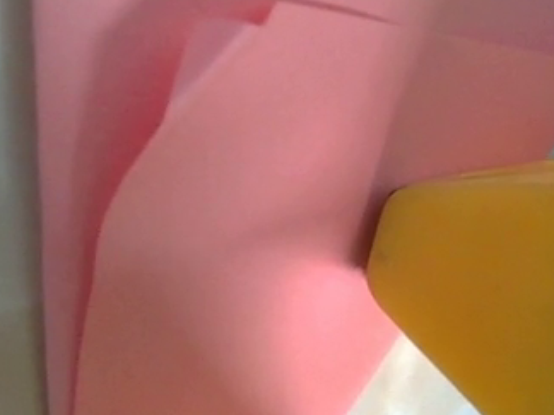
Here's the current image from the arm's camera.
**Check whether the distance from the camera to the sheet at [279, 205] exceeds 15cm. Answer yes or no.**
No

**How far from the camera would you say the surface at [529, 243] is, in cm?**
7.0cm or so.

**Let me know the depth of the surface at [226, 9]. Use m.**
Around 0.068m.

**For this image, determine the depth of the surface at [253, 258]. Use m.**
About 0.079m from the camera.

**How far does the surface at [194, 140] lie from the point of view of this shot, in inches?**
2.7in, roughly.

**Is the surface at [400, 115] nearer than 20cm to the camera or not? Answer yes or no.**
Yes

